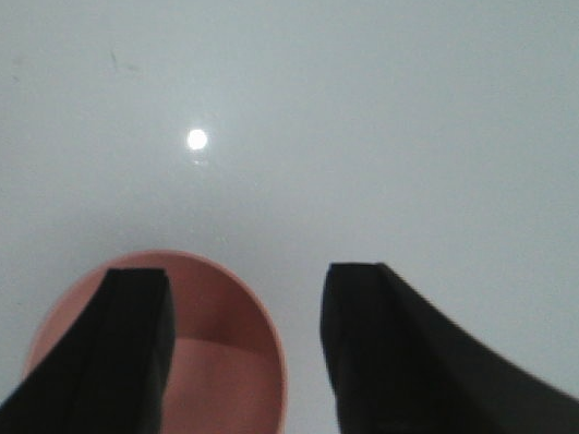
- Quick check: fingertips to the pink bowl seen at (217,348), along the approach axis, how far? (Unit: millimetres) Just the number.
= 155
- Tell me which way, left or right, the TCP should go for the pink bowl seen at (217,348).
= left
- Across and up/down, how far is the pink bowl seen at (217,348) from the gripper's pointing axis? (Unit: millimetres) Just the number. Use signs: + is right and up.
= -14, -140
